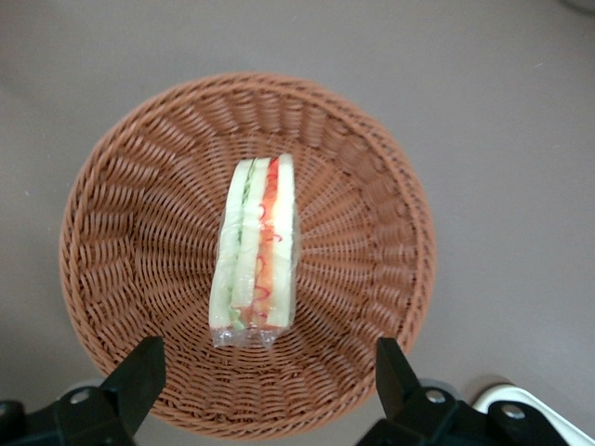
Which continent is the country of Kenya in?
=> Kenya is in Africa.
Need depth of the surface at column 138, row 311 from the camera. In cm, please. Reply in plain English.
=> About 31.7 centimetres.
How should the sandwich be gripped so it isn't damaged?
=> Gently, without squeezing hard
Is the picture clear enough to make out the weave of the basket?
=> Yes, the weave is easy to make out, though the image is a little soft.
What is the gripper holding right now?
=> Nothing, its jaws are open
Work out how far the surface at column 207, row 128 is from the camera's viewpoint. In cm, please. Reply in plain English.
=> Approximately 30.1 centimetres.
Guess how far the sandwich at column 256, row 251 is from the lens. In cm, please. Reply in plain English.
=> 23.8 centimetres or so.
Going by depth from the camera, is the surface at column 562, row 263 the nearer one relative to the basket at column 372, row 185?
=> no
